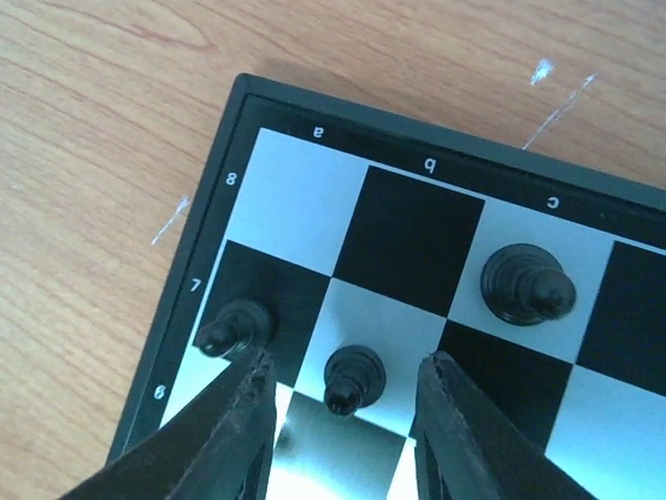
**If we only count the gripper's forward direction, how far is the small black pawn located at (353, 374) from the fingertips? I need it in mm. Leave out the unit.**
9

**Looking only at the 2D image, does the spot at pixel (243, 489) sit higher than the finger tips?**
No

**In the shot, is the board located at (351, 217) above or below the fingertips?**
Above

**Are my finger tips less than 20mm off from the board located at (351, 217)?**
No

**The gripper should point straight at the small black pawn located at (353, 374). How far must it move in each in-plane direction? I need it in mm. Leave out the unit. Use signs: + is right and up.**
(1, -11)

